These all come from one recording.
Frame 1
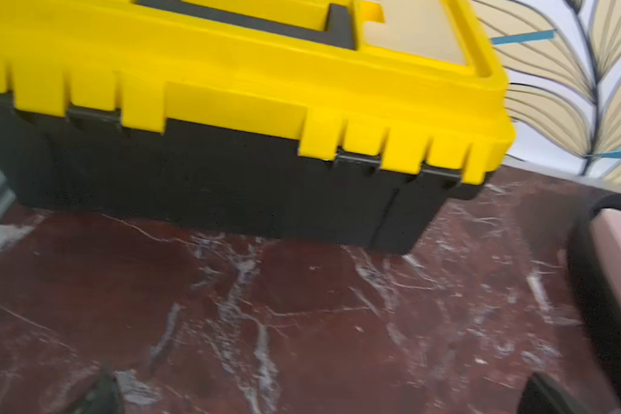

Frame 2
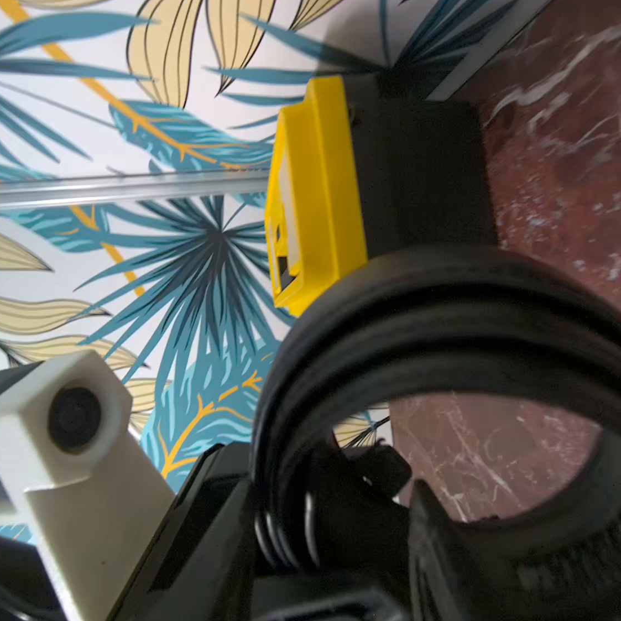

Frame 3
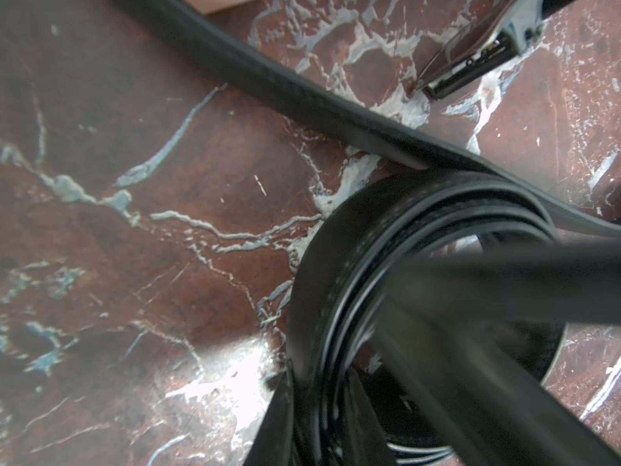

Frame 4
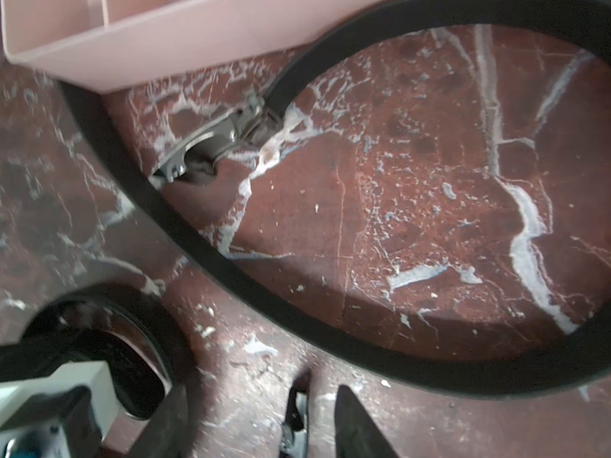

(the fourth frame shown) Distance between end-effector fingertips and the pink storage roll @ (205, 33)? 170 millimeters
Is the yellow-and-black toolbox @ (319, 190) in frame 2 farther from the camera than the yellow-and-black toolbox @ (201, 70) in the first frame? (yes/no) Yes
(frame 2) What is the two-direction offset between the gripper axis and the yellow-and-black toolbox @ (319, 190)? Left 10 millimeters / up 20 millimeters
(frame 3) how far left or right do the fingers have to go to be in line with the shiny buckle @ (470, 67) Right 59 millimeters
